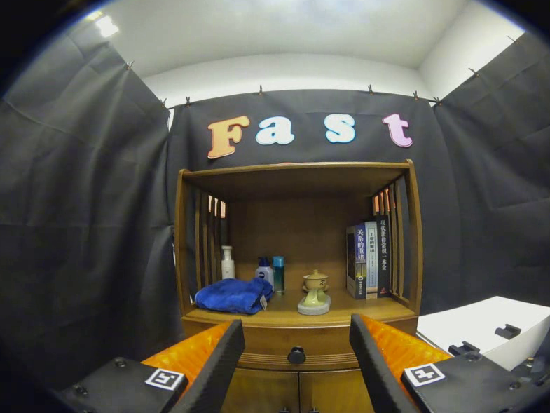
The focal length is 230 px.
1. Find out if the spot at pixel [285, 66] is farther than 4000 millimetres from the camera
no
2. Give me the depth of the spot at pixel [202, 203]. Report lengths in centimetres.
about 72.7 centimetres
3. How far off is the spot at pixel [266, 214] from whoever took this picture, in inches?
about 36.1 inches
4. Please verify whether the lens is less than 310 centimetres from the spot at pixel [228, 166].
yes
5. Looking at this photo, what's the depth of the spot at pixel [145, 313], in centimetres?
about 99.9 centimetres
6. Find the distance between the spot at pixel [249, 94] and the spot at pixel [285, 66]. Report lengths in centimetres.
about 64.2 centimetres
